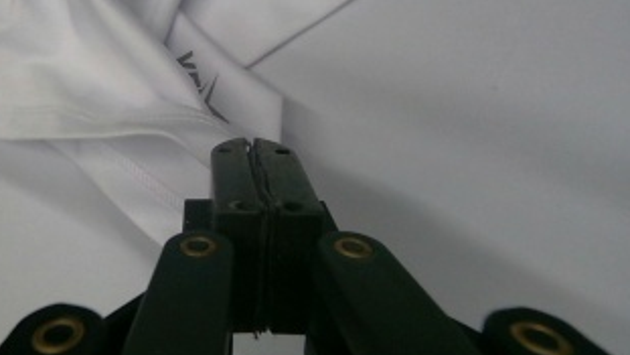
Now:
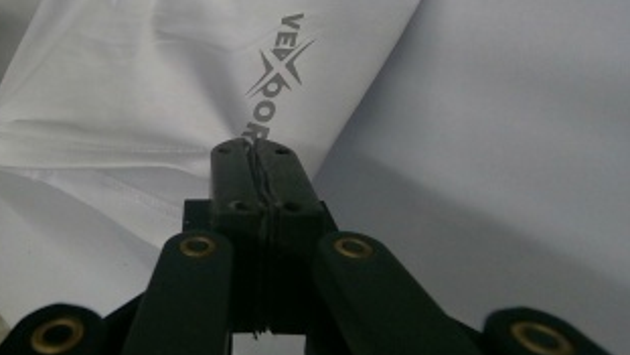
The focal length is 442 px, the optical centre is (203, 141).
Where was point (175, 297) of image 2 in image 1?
on the gripper
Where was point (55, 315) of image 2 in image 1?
on the gripper
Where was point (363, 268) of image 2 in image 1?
on the gripper
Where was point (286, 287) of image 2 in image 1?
on the gripper
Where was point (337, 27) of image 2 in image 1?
hidden
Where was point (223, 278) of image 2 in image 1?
on the gripper
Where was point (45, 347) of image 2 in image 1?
on the gripper
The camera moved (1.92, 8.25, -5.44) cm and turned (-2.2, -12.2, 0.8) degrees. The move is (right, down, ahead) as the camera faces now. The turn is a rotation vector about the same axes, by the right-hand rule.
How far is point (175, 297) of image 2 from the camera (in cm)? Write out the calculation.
Match in image 1: it moves with the camera, so can't triangulate
Depth by eye: about 5.9 cm
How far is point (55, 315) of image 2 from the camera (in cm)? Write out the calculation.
Match in image 1: it moves with the camera, so can't triangulate
Depth by eye: about 5.7 cm
